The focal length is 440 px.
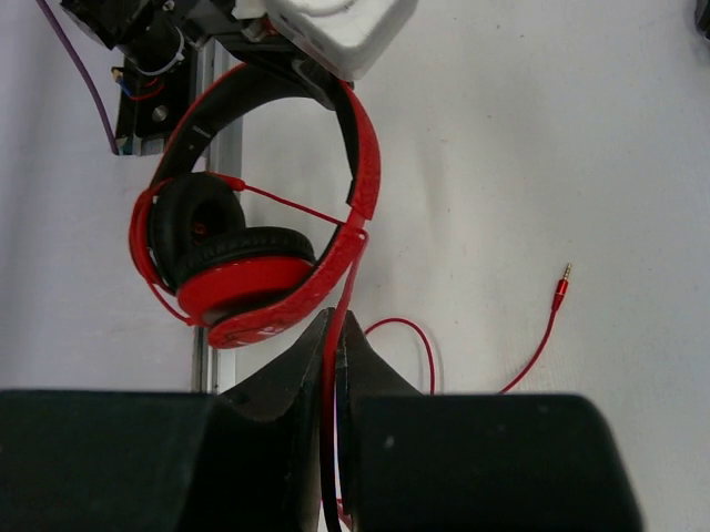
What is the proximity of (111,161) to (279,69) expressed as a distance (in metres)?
0.349

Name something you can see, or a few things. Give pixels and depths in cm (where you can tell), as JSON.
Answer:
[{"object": "thin red cable", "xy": [425, 338]}, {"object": "white table", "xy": [577, 133], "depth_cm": 36.4}, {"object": "plug", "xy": [564, 283], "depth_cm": 33.3}]

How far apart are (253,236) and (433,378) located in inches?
7.32

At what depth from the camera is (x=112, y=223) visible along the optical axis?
0.471 m

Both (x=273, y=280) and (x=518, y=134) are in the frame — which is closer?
(x=273, y=280)

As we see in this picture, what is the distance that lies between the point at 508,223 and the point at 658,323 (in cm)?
13.1

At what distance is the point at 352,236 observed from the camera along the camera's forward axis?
251mm

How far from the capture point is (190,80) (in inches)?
19.00

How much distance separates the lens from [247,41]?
0.722 ft

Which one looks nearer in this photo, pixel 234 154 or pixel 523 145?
pixel 523 145

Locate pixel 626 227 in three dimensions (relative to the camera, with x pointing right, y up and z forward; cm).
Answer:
(21.2, 3.5, 33.7)

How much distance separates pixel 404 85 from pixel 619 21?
194 mm

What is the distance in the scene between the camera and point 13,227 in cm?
51.1

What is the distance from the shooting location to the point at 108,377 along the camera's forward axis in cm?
42.4

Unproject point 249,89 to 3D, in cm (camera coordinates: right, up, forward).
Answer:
(-6.8, 11.7, 27.5)

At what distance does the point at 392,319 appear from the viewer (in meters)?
0.366

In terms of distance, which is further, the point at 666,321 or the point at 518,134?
the point at 518,134

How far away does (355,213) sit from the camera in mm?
250
